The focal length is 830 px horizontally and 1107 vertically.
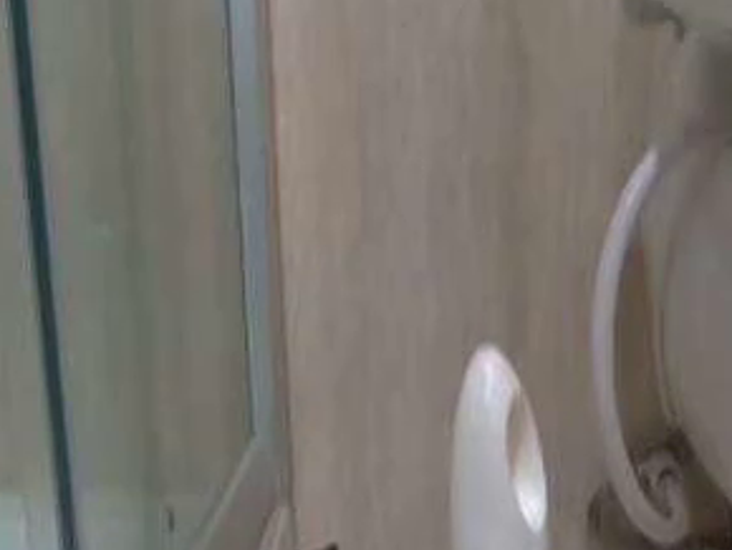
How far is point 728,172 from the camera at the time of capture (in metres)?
0.509

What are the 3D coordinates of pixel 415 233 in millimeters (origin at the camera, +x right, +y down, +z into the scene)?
(46, -29, 750)

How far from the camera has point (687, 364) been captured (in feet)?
1.886

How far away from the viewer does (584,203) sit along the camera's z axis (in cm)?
74.2

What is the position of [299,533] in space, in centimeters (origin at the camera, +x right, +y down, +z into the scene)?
(-6.2, 18.2, 77.6)

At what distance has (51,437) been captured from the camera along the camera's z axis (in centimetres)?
42.4

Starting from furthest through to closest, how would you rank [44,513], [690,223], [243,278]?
[243,278] → [690,223] → [44,513]

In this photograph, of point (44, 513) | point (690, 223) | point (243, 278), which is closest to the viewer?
point (44, 513)

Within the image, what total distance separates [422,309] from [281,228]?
14.0cm

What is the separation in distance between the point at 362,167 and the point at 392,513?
0.793 feet

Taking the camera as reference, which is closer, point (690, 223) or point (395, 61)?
point (690, 223)

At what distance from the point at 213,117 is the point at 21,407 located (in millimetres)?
333

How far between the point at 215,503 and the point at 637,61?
18.38 inches

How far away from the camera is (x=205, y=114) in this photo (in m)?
0.692

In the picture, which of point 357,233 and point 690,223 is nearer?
point 690,223

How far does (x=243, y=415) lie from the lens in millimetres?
716

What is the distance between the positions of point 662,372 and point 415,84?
0.291m

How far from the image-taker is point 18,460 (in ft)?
1.307

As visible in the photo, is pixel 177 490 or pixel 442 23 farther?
pixel 442 23

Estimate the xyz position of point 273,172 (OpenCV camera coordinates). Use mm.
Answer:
(-81, -69, 763)

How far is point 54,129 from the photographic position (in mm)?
447

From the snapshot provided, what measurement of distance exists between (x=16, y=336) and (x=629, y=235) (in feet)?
1.174

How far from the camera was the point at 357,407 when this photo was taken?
76.3 cm
